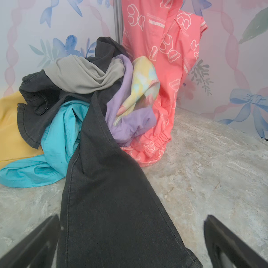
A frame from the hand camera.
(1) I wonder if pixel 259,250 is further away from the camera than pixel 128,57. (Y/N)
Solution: N
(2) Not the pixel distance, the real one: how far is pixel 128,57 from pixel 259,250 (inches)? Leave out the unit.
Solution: 17.3
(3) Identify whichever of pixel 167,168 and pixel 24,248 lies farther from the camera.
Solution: pixel 167,168
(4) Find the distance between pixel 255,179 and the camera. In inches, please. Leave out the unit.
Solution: 14.0
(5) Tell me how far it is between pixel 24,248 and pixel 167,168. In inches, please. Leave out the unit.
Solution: 13.7
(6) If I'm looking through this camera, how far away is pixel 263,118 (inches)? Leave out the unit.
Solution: 19.4
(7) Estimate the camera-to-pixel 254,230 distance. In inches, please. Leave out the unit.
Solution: 10.9
